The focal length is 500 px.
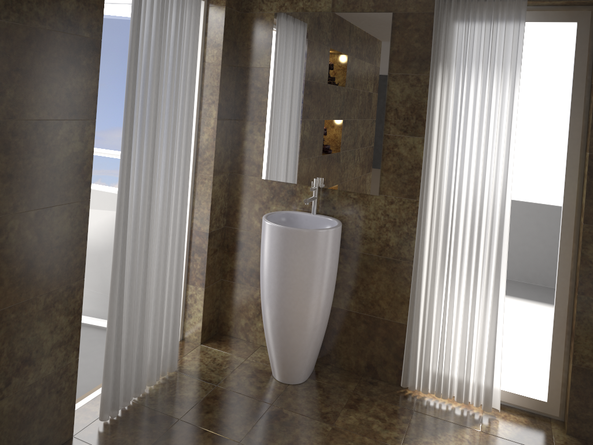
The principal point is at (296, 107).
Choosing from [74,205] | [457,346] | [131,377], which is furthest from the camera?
[457,346]

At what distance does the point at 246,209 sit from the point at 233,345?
855 mm

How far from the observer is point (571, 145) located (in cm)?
264

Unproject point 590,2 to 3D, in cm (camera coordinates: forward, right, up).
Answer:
(257, 151, 54)

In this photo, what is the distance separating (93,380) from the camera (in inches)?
108

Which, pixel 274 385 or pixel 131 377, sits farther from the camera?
pixel 274 385

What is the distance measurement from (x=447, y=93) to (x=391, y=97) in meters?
0.33

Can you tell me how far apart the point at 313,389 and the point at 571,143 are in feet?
6.33

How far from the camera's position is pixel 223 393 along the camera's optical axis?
2668 mm

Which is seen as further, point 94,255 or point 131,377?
point 94,255

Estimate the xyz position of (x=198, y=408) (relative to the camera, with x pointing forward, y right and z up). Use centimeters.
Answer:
(252, -49, -152)

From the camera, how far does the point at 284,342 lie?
2731mm

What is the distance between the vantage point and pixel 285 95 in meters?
3.18

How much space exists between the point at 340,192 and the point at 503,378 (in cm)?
154

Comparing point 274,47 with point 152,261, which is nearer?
point 152,261

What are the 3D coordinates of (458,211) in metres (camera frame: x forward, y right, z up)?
(2.72, 0.88, -0.57)

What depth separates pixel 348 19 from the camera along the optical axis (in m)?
3.03

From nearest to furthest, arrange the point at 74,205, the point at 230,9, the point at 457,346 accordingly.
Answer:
1. the point at 74,205
2. the point at 457,346
3. the point at 230,9

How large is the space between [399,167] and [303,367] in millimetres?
1236

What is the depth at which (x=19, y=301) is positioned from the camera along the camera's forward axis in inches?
76.6

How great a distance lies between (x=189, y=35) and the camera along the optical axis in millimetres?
2752

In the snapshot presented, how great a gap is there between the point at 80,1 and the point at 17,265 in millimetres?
1081

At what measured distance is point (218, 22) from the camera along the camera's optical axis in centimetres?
317
